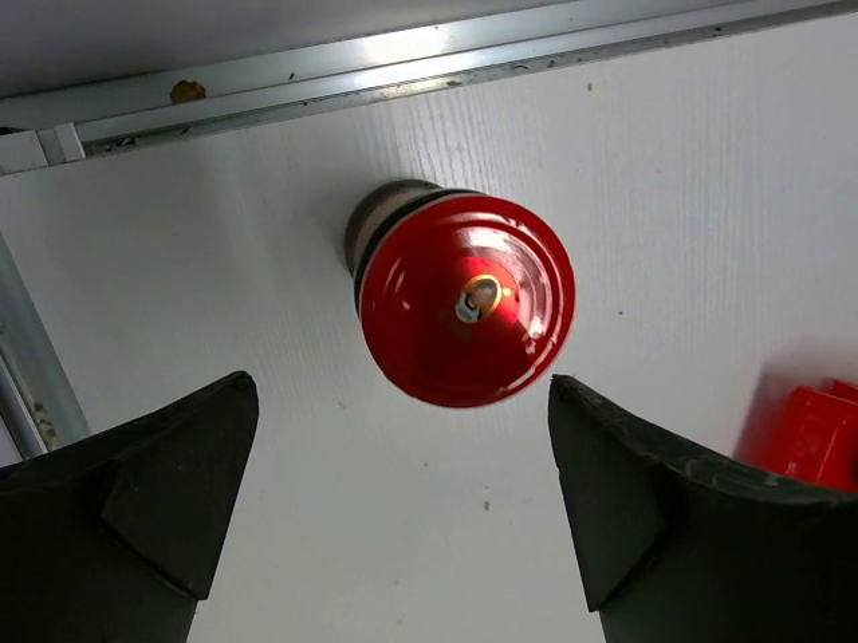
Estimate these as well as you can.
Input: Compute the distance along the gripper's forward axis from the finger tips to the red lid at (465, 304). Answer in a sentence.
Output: Along the gripper's pointing direction, the red lid at (465, 304) lies ahead of the fingertips by 0.8 in.
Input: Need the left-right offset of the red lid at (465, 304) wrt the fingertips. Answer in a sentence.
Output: The left/right gap between the gripper fingers and the red lid at (465, 304) measures 0.7 in right.
